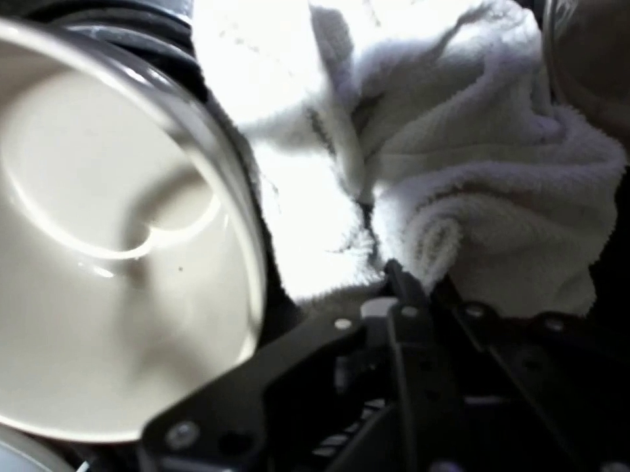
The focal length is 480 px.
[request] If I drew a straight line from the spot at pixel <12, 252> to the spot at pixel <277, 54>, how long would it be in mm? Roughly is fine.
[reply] Best guess: 158mm.
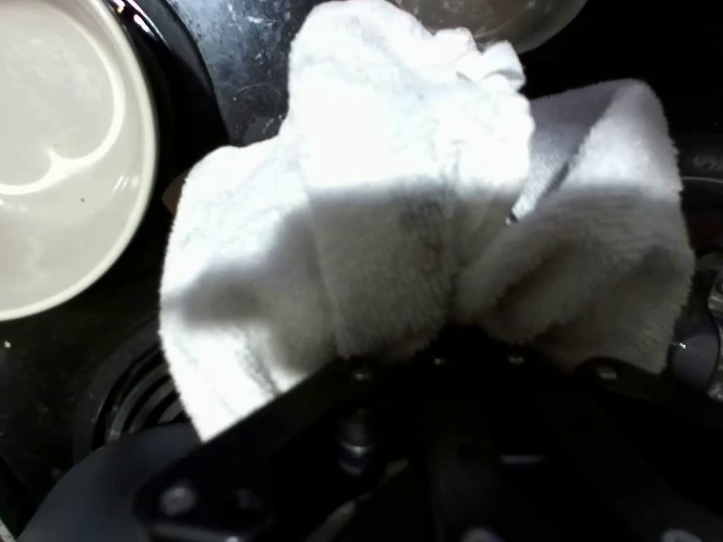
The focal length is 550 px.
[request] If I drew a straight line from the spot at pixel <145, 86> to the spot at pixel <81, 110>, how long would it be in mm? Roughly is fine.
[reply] Best guess: 88mm.
